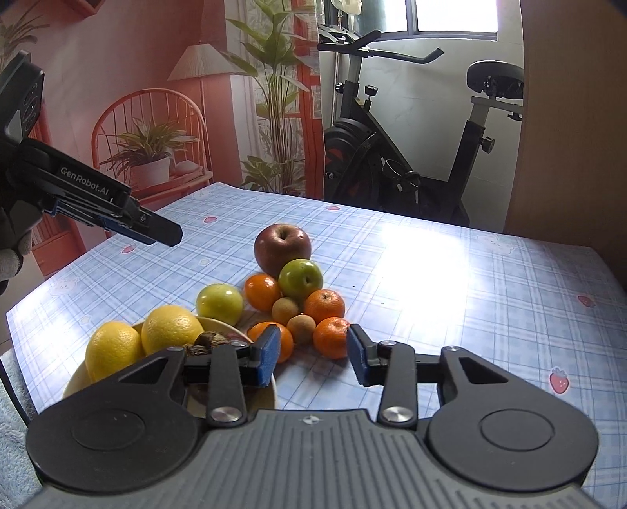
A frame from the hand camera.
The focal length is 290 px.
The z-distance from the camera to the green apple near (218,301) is 26 centimeters.
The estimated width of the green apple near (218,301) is 5 centimeters.
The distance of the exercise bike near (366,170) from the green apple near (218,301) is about 107 centimeters.
